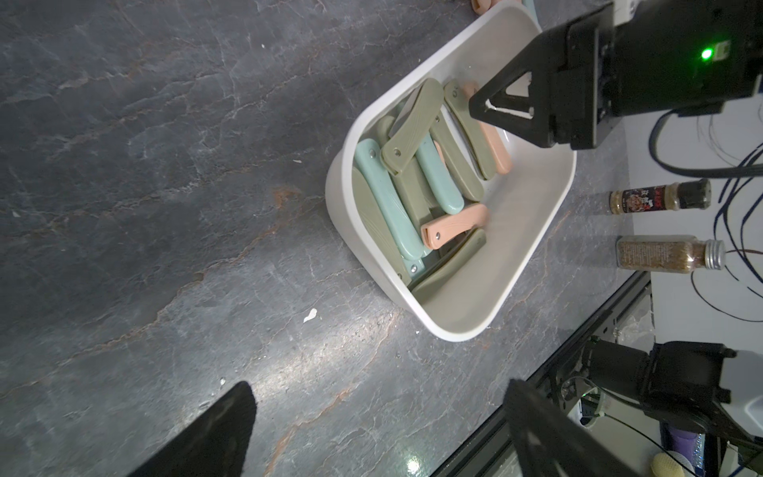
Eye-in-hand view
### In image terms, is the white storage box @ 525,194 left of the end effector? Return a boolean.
False

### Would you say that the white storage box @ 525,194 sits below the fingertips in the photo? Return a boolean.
False

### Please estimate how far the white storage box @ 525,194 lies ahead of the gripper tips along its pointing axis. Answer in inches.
About 8.0 in

